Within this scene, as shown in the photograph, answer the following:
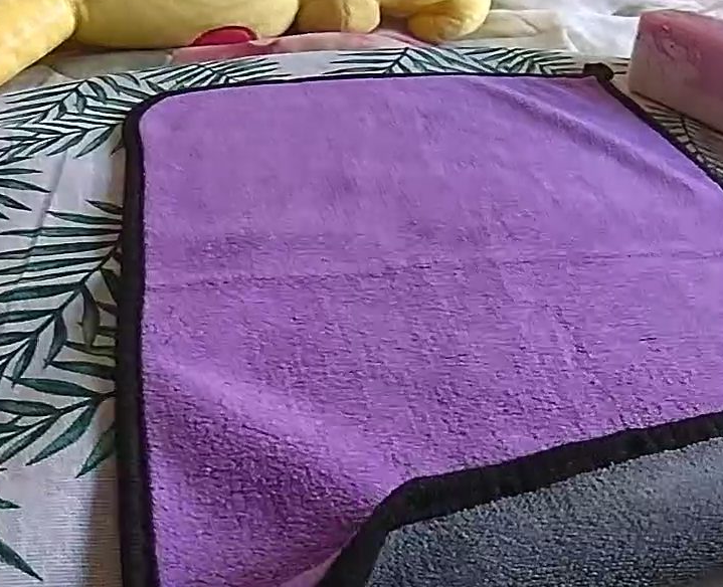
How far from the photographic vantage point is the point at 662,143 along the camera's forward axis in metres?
0.39

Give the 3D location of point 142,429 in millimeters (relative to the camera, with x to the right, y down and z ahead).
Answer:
(-60, 37, 198)

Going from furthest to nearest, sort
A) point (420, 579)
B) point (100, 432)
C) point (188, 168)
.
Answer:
point (188, 168) → point (100, 432) → point (420, 579)

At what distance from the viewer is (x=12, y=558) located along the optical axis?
6.47 inches

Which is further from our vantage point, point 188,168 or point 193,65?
point 193,65

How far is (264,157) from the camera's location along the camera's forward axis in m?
0.33

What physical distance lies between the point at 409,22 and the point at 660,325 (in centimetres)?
41.5

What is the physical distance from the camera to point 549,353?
0.788 ft

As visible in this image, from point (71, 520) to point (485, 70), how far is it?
1.239 feet

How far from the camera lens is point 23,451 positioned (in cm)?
19.3

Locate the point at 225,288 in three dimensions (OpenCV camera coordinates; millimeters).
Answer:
(-46, -2, 254)

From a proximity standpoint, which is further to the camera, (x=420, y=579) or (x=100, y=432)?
(x=100, y=432)

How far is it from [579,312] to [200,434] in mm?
140

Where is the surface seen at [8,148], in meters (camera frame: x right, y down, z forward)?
(-0.176, -0.081, 0.349)

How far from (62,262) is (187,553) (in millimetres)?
148

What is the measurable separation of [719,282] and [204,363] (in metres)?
0.21

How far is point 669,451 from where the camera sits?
19.8cm

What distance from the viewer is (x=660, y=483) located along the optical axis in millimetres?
185

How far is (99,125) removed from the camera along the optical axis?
0.37m

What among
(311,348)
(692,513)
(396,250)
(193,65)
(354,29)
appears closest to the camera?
(692,513)

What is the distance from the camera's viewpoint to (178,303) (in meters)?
0.24

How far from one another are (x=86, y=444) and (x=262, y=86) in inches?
10.34

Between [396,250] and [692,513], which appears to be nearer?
[692,513]
